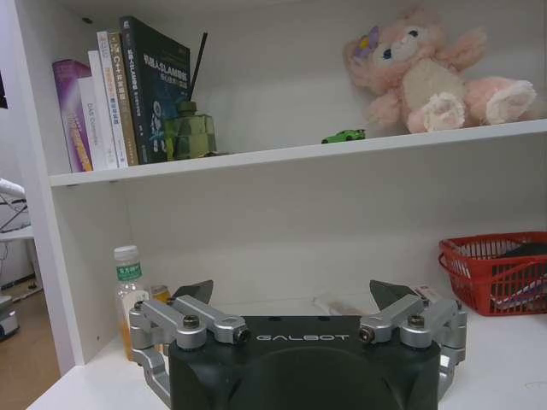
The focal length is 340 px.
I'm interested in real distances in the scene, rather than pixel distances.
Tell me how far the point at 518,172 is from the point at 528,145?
0.202ft

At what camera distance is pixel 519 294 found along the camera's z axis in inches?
23.78

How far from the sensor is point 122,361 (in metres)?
0.607

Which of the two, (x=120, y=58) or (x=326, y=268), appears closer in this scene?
(x=120, y=58)

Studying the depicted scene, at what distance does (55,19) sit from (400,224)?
812 mm

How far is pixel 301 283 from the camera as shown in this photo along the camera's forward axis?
0.805 metres

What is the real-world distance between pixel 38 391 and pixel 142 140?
6.452 ft

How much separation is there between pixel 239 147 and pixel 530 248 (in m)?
0.671

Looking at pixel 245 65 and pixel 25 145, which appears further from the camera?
pixel 25 145

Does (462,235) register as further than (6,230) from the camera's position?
No

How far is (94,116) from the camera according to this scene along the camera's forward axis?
607 millimetres

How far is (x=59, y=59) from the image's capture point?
624 millimetres

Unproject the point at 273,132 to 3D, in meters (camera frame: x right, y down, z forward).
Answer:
(-0.004, -0.174, 0.766)

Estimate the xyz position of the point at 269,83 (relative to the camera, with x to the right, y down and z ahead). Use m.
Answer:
(-0.012, -0.283, 0.753)

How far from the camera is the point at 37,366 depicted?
209.9cm

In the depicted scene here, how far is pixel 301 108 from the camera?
754mm

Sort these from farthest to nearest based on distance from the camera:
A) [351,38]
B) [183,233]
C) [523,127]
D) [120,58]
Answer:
[183,233], [351,38], [120,58], [523,127]

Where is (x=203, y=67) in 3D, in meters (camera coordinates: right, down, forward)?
(-0.161, -0.321, 0.760)

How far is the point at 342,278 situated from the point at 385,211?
0.186m

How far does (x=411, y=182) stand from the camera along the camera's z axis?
2.484ft

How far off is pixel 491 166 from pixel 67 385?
0.927m

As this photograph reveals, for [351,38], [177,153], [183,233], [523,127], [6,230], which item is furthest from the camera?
[6,230]

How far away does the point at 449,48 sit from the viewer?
2.073ft
